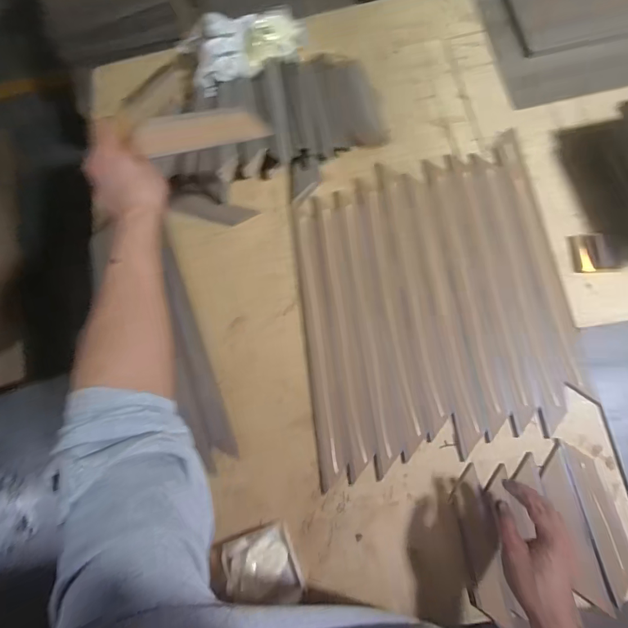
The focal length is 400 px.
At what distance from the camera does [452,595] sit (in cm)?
60.0

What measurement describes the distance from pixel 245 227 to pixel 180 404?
34.9cm

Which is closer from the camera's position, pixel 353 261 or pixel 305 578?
pixel 305 578

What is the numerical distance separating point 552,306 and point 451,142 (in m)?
0.372

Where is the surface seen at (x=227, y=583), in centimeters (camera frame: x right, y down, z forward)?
(-13.2, 41.1, 61.3)

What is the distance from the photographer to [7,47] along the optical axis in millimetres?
1545

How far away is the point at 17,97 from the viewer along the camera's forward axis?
1607mm

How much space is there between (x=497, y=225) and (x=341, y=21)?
65.6 centimetres

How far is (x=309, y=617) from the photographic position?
0.307m

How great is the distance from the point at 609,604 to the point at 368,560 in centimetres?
34.0

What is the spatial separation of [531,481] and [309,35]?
106.2 centimetres

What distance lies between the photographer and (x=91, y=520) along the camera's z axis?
10.00 inches

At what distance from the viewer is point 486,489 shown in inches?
24.50

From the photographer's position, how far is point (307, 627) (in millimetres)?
298

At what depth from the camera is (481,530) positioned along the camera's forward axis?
0.605m

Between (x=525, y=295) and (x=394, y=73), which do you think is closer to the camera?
(x=525, y=295)

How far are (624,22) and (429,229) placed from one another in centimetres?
67.7

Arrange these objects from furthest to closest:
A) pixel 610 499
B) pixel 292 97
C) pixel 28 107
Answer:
1. pixel 28 107
2. pixel 292 97
3. pixel 610 499

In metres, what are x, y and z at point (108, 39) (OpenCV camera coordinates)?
(-0.897, -1.197, 1.755)

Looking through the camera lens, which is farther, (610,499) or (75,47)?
(75,47)

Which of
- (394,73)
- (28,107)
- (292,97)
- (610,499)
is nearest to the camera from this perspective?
(610,499)

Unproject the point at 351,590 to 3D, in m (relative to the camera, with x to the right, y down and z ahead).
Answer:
(0.057, 0.421, 0.613)

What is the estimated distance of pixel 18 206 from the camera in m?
1.669
